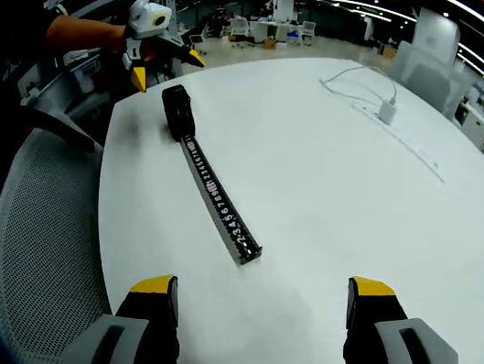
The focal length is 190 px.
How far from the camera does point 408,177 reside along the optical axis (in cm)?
22.9

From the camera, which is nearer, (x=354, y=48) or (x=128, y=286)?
(x=128, y=286)

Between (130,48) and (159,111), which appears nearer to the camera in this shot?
(130,48)

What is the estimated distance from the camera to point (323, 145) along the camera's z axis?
0.927 feet

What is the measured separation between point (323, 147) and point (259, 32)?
170.42 inches

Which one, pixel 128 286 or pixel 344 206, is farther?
pixel 344 206

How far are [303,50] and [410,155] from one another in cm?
399.5

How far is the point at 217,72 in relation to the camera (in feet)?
1.727

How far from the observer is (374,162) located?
25.4 centimetres

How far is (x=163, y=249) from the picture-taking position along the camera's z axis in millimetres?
196

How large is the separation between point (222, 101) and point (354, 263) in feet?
1.228

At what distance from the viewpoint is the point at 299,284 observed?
163 mm

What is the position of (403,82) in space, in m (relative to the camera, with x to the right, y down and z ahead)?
(0.717, -0.466, 0.565)

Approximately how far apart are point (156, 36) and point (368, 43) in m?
5.959

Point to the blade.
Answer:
[217, 202]

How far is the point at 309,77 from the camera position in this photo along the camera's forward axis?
466 millimetres

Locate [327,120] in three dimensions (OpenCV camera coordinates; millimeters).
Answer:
(157, -116, 325)

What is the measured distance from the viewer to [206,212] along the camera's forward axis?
0.223m
